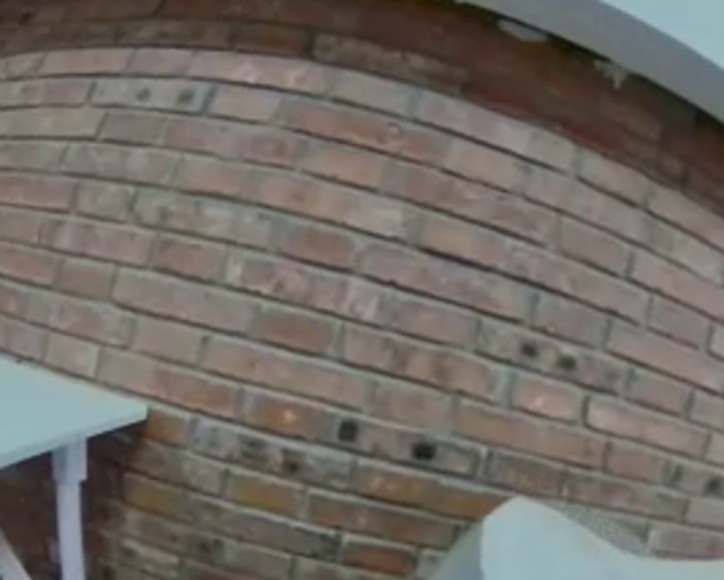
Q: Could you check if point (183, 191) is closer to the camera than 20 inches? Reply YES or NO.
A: NO
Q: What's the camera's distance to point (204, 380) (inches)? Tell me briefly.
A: The camera is 23.9 inches from point (204, 380).
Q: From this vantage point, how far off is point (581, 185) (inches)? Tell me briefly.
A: Approximately 22.2 inches.
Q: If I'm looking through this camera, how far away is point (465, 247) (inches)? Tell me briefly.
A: That's 22.6 inches.
